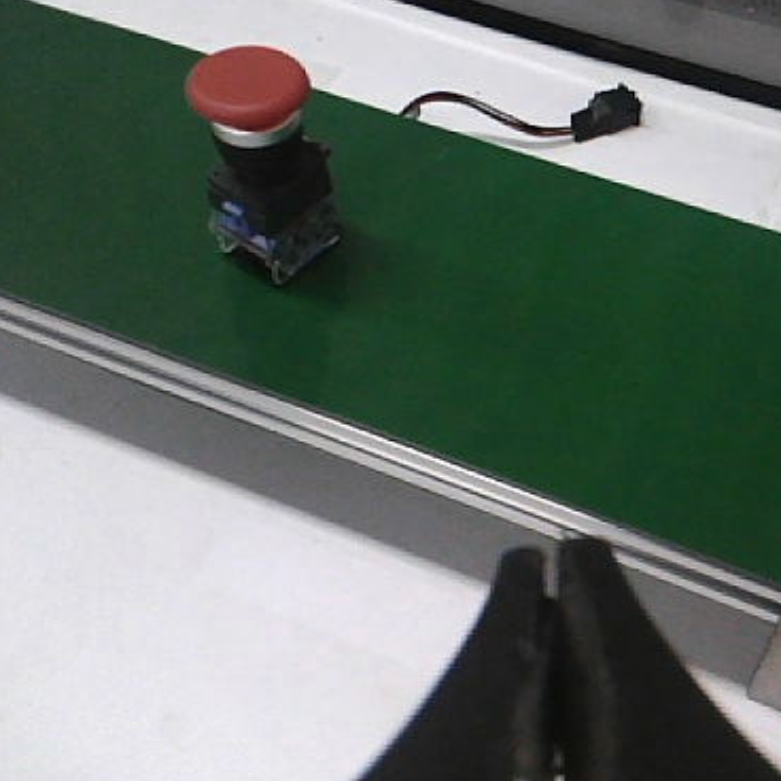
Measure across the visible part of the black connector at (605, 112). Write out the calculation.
Real size ≈ 3.9 cm
Opposite edges: (571, 125), (639, 101)
Size in pixels = √((639 - 571)² + (125 - 101)²) = 72 px
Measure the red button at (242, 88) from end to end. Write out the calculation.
Real size ≈ 3.6 cm
Opposite edges: (185, 88), (308, 88)
Size in pixels = 308 - 185 = 123 px
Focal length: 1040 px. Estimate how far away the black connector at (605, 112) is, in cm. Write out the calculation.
Depth = focal length × real size / size in pixels = 1040 × 3.9 / 72 = 56.3 cm
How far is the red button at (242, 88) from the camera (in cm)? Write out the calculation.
Depth = focal length × real size / size in pixels = 1040 × 3.6 / 123 = 30.4 cm
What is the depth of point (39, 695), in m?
0.346
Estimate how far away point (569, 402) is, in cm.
34.7
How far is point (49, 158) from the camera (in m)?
0.410
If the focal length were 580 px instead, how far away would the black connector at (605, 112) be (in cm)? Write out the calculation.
Depth = focal length × real size / size in pixels = 580 × 3.9 / 72 = 31.4 cm
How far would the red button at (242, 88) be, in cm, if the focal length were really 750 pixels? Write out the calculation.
Depth = focal length × real size / size in pixels = 750 × 3.6 / 123 = 22.0 cm
